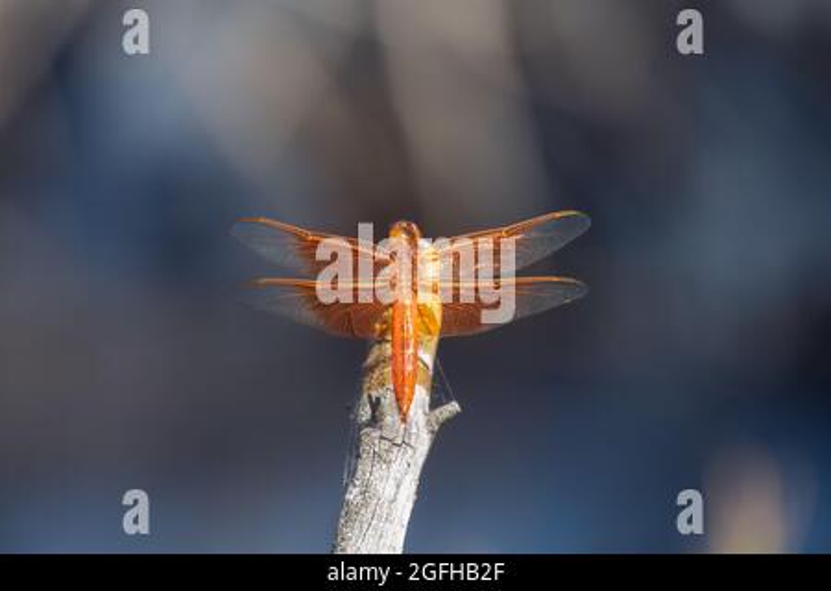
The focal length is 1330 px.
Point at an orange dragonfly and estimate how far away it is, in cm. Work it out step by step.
Pixel: (410, 285)
Edge pixels: (252, 292), (584, 285)
Apparent size = √((584 - 252)² + (292 - 285)²) = 332 px
Real size ≈ 7.8 cm
Depth = focal length × real size / apparent size = 1330 × 7.8 / 332 = 31.2 cm
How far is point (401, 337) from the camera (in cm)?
29.6
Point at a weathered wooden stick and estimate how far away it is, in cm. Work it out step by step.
Pixel: (386, 455)
Edge pixels: (366, 553), (425, 338)
Apparent size = √((425 - 366)² + (553 - 338)²) = 223 px
Real size ≈ 4.7 cm
Depth = focal length × real size / apparent size = 1330 × 4.7 / 223 = 28.0 cm
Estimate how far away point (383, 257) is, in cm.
30.6
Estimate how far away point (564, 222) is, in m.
0.33
